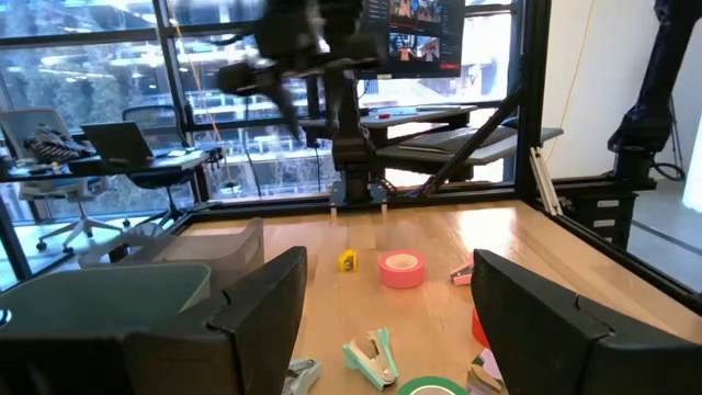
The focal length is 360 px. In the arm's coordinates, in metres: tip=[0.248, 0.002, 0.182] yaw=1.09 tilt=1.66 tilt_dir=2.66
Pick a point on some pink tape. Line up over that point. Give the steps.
Pink tape: pixel (403, 267)
Spot straight below the gripper: below the picture
Gap right in the picture ≈ 0.045 m
Gap up in the picture ≈ 0.346 m
Picture right, in the arm's axes = (cos(yaw), sin(yaw)) = (cos(1.09), sin(1.09)) = (0.462, 0.887)
Picture up, in the arm's axes = (-sin(yaw), cos(yaw)) = (-0.887, 0.462)
Move = gap right × picture right + gap up × picture up = 0.045 × (0.462, 0.887) + 0.346 × (-0.887, 0.462) = (-0.286, 0.200) m
Goal = tip + move = (0.248, 0.002) + (-0.286, 0.200) = (-0.038, 0.202) m
Distance to move = √((-0.286)² + 0.200²) = 0.349 m
Lined up already (within 0.02 m)? 0.349 ≥ 0.02, so no
